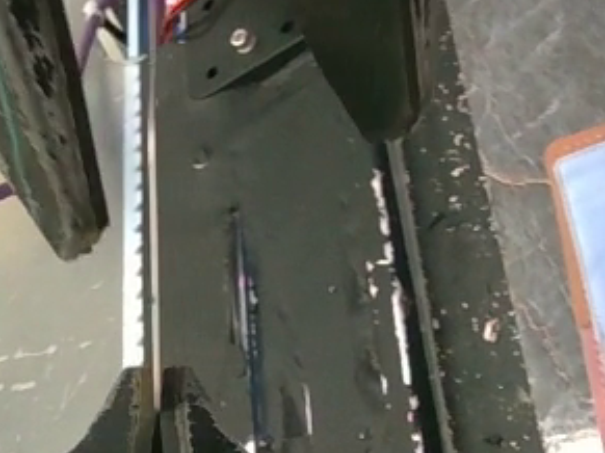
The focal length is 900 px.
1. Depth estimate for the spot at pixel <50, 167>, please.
4.2in
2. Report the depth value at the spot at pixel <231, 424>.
12.5in
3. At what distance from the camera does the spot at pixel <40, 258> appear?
17.0in
